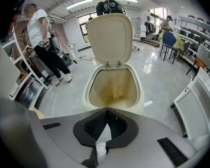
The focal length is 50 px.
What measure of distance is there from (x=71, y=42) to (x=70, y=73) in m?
3.857

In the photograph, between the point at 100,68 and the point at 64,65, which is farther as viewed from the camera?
the point at 64,65

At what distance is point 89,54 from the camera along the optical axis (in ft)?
6.689

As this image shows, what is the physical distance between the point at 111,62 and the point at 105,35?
0.459ft

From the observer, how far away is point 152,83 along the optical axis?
22.63 inches

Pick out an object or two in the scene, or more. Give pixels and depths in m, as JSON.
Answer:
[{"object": "lid", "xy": [110, 38], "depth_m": 0.196}]

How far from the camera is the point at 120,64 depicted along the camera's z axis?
0.907 feet

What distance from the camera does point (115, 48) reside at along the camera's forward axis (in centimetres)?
22.9

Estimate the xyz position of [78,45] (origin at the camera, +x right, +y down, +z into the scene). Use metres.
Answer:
(-2.082, -2.876, 3.315)

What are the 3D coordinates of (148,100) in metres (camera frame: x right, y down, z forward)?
(0.455, 0.179, 0.457)

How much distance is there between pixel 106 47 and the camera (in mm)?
227

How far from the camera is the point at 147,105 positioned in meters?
0.429

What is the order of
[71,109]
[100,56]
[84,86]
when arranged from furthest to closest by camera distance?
1. [84,86]
2. [71,109]
3. [100,56]

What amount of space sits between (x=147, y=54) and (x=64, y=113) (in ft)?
7.418

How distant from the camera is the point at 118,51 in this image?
23.7 cm

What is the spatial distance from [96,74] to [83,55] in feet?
7.612

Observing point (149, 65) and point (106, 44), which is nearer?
point (106, 44)

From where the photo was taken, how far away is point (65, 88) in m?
0.852
